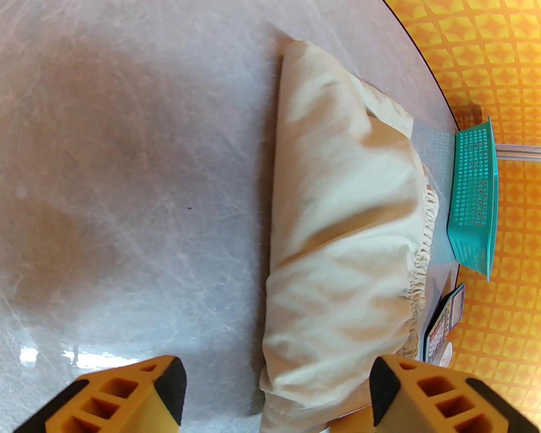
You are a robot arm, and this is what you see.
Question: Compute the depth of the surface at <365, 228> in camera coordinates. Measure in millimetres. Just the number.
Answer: 163

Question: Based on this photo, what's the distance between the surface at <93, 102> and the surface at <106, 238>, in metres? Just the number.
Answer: 0.066

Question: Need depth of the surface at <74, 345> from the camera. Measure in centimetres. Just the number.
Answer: 10.4

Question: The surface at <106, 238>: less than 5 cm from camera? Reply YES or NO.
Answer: NO

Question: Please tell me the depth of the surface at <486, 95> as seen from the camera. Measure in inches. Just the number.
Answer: 17.4

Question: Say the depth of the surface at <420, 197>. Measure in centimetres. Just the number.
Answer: 18.5

